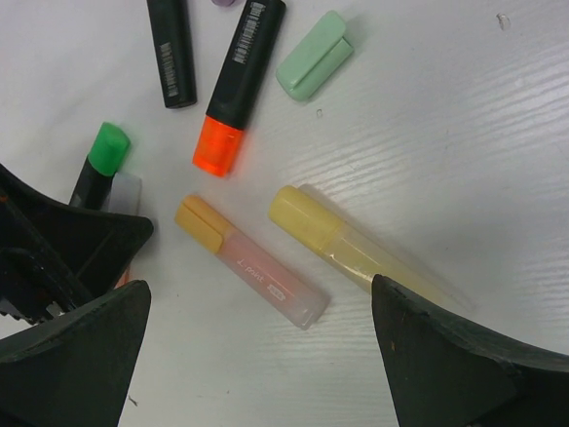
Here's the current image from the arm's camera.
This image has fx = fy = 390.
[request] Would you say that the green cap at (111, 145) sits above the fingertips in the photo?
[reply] yes
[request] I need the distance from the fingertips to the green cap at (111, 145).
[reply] 199 millimetres
